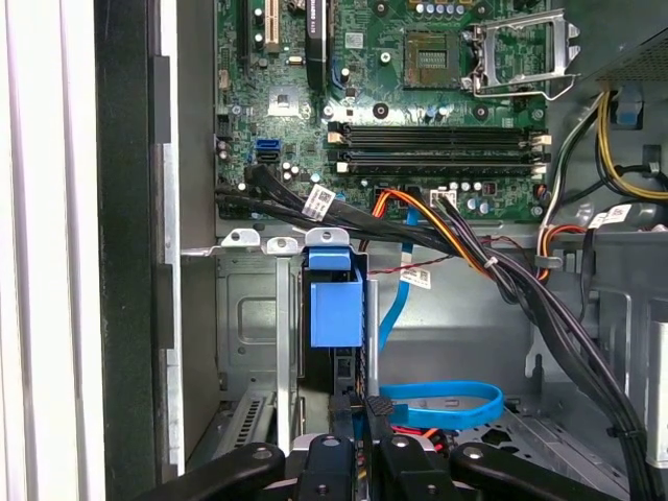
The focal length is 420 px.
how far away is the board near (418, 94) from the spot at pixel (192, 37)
Somewhere around 16.0cm.
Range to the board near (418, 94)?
Roughly 30.6cm from the viewpoint.
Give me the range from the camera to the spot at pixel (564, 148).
I'd estimate 30.6cm.
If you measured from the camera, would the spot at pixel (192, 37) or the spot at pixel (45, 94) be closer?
the spot at pixel (192, 37)
